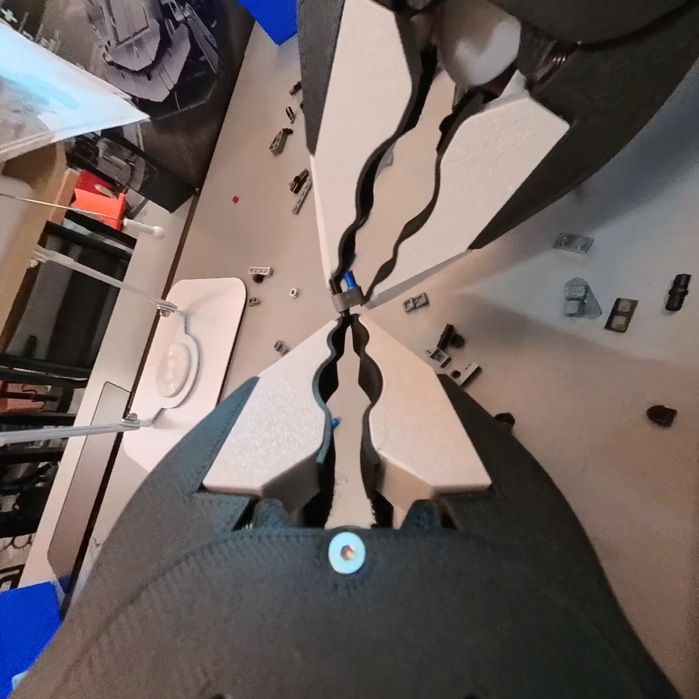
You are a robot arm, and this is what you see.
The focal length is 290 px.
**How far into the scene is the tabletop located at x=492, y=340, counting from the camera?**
172 mm

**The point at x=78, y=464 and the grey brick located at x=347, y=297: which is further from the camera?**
the point at x=78, y=464

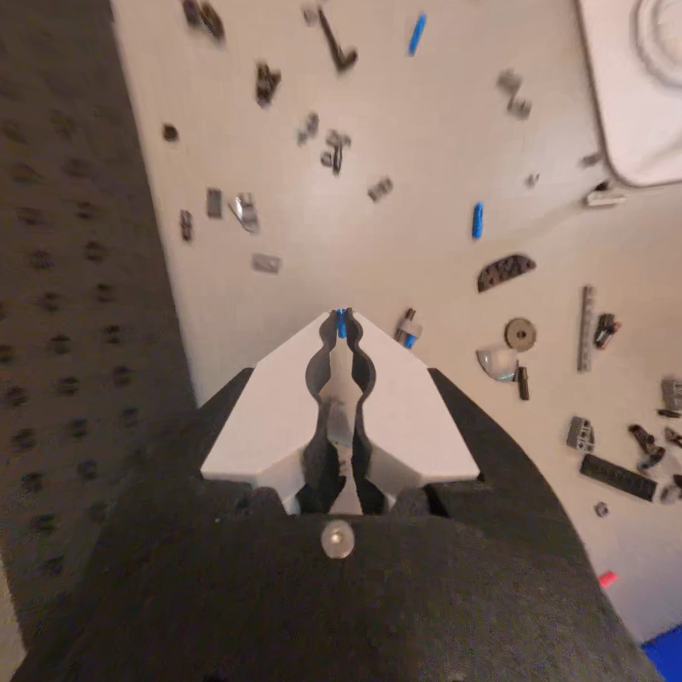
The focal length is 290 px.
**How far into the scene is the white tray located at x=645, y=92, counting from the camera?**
225 mm

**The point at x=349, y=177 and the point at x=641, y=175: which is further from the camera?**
the point at x=641, y=175

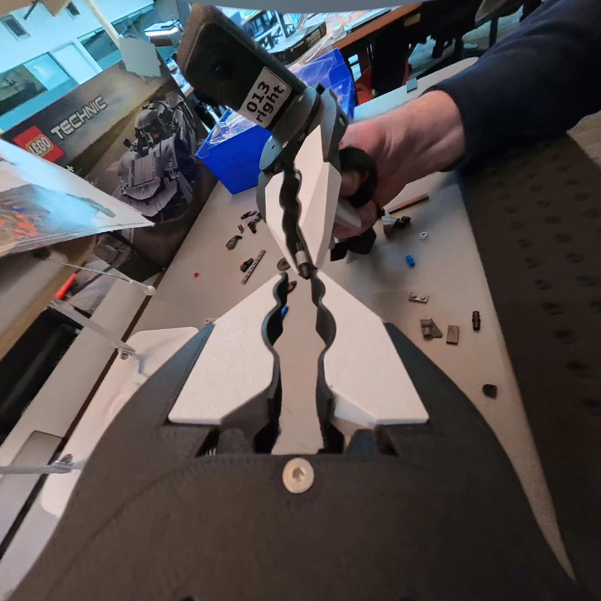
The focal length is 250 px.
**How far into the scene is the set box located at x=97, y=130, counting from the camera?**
414 mm

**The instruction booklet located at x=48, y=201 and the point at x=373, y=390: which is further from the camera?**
the instruction booklet located at x=48, y=201

